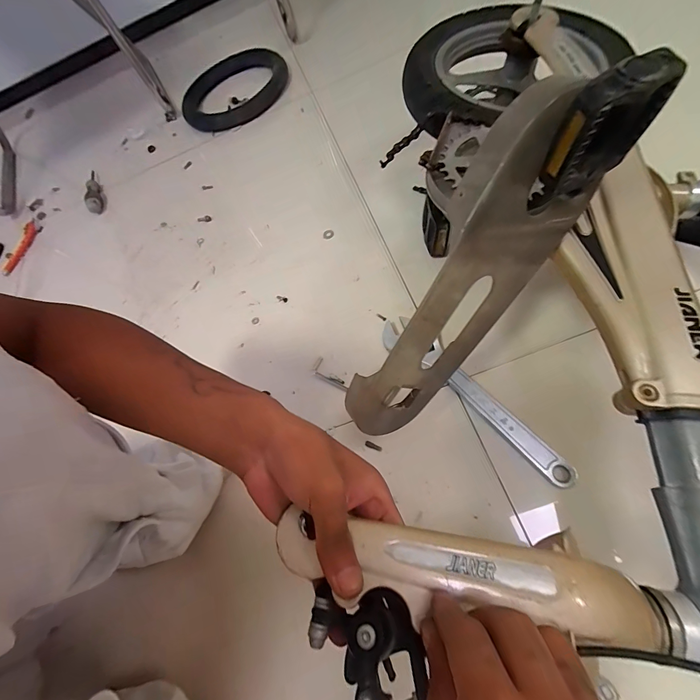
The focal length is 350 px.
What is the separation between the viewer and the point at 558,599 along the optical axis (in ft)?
0.647

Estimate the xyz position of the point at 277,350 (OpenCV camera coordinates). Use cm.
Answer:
(-11.6, 0.1, 56.9)

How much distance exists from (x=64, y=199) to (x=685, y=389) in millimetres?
1302

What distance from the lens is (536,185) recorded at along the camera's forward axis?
33.4 centimetres

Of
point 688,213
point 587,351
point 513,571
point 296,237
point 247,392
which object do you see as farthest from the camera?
point 296,237

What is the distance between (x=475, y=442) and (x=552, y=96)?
0.348 metres

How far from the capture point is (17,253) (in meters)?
0.886

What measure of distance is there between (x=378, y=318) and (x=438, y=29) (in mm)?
422

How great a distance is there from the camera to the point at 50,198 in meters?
0.950

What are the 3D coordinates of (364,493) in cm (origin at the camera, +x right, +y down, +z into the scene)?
(1.0, 9.7, 24.0)

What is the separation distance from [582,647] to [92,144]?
57.05 inches

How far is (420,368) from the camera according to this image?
0.348 meters

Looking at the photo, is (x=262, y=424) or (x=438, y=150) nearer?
(x=262, y=424)

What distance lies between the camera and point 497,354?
473mm

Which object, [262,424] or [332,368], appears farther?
[332,368]

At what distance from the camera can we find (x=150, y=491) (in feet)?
0.961

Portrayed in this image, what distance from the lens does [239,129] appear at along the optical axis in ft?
2.766

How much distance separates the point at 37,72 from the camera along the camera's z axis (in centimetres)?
126.6

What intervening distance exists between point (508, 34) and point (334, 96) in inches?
20.28

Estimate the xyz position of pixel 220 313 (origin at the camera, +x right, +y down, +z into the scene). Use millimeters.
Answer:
(-229, -64, 627)

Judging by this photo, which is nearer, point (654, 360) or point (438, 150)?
point (654, 360)

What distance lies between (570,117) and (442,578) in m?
0.294

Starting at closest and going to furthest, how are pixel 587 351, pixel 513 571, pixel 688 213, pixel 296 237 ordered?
1. pixel 513 571
2. pixel 688 213
3. pixel 587 351
4. pixel 296 237
